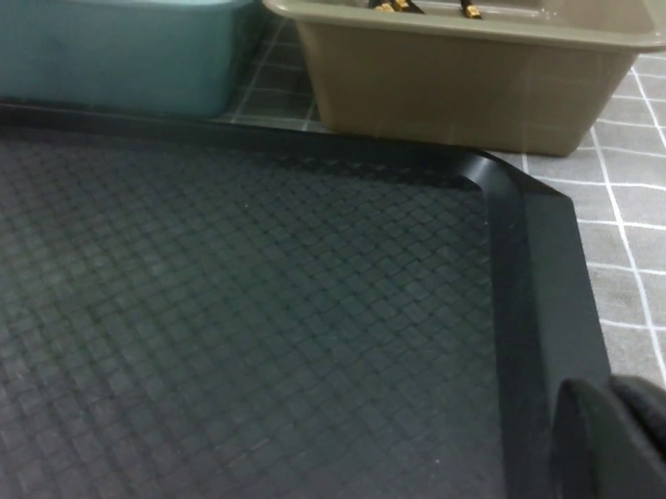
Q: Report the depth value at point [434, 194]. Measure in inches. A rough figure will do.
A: 14 inches
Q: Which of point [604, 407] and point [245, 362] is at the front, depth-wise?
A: Point [604, 407]
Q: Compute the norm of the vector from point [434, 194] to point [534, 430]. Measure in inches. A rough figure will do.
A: 7 inches
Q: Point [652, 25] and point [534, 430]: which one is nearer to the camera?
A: Point [534, 430]
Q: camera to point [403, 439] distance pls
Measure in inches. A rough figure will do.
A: 10 inches
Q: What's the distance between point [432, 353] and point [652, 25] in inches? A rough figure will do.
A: 9 inches
